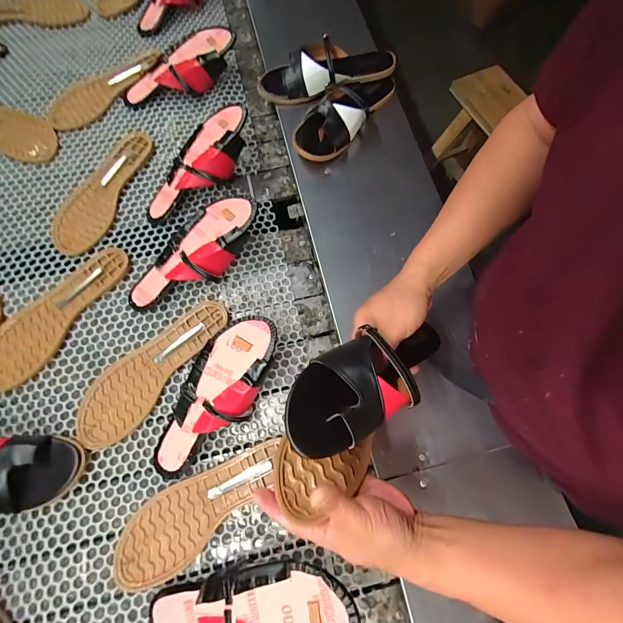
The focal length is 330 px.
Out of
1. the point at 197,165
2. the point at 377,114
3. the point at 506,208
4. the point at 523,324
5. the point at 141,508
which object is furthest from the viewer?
the point at 377,114

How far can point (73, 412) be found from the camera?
48.2 cm

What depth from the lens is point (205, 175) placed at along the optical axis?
21.75 inches

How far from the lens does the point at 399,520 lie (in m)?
0.294

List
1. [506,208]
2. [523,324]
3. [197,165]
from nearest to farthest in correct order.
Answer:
1. [523,324]
2. [506,208]
3. [197,165]

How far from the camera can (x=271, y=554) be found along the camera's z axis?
0.435m

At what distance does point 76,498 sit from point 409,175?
0.709m

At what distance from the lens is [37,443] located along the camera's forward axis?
445 millimetres

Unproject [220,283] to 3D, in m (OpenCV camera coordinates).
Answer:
(-0.150, -0.047, 0.544)

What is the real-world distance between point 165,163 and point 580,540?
2.507 feet

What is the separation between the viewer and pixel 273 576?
37.9 cm

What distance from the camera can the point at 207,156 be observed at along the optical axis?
550 mm

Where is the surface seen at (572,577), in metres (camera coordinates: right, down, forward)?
(0.193, 0.196, 0.251)

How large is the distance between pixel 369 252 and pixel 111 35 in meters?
0.760

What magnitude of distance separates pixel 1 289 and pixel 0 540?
358mm

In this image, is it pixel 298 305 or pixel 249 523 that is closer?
pixel 249 523

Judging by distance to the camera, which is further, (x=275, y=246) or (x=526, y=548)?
(x=275, y=246)

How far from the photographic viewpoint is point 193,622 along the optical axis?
39.1 centimetres

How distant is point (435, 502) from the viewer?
0.430 meters

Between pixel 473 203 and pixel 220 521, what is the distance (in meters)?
0.496

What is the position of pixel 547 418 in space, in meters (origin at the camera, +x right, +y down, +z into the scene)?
(0.196, 0.088, 0.279)

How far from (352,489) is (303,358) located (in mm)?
209

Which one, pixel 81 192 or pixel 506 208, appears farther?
pixel 81 192
